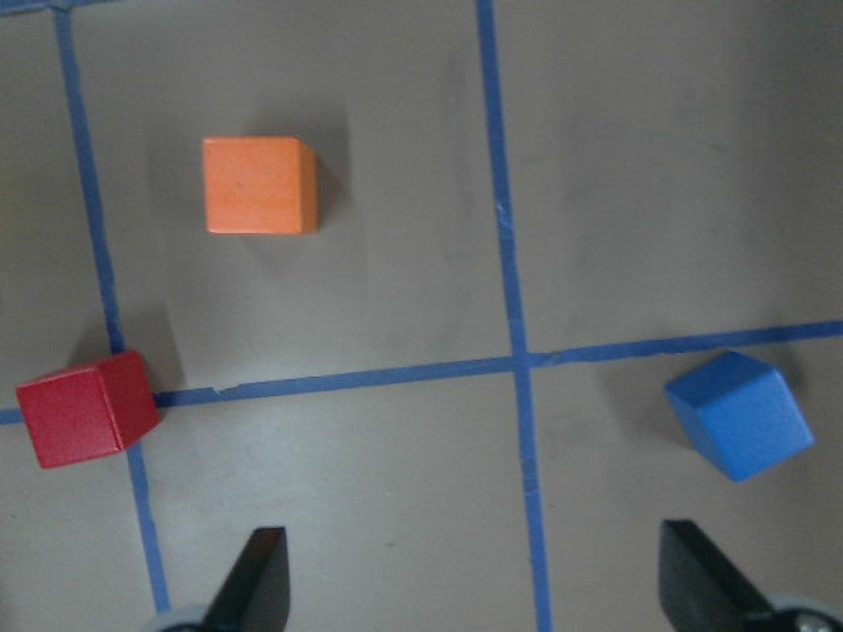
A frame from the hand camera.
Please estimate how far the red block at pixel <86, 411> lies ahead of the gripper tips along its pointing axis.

It's 17.0 cm.

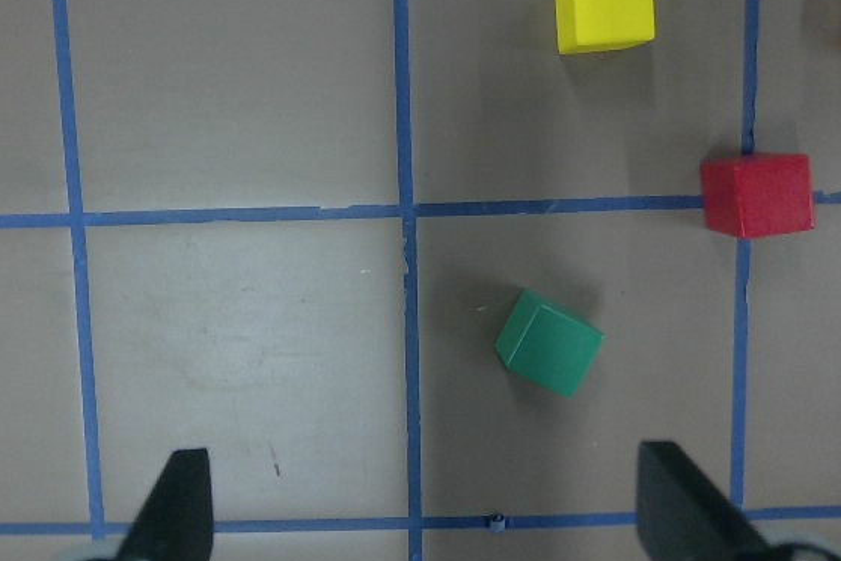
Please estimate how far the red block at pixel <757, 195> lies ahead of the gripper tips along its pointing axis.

It's 29.6 cm.

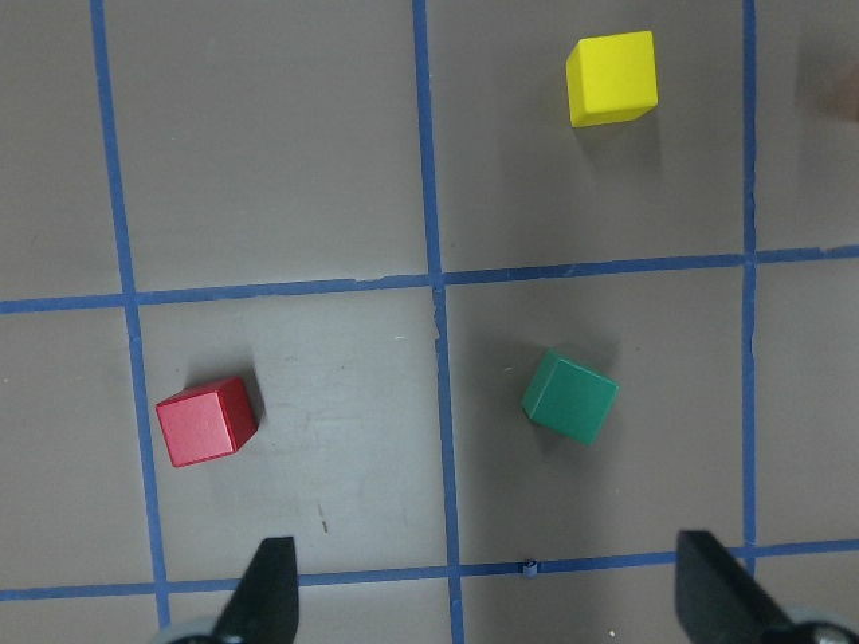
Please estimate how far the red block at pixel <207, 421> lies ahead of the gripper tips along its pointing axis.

It's 27.9 cm.

